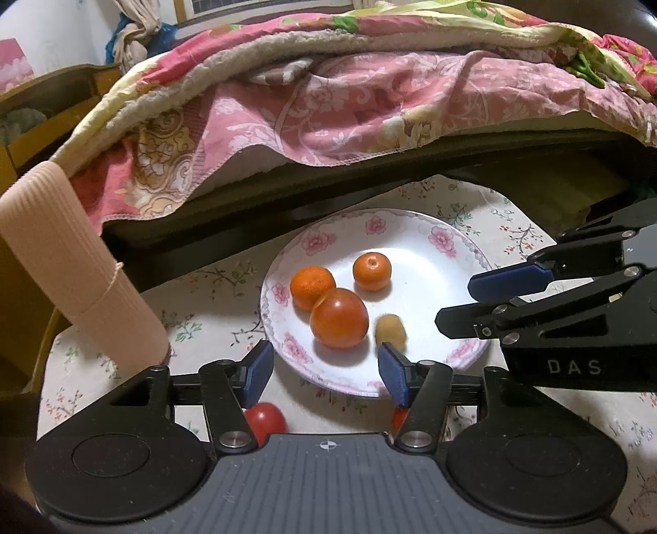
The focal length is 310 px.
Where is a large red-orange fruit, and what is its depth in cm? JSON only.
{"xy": [338, 318], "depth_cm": 19.7}
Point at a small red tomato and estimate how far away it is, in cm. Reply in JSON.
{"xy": [265, 420], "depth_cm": 17.2}
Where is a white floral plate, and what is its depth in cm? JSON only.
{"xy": [434, 260], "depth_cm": 26.0}
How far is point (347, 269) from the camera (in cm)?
27.0
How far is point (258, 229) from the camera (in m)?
0.278
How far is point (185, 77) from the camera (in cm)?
19.4
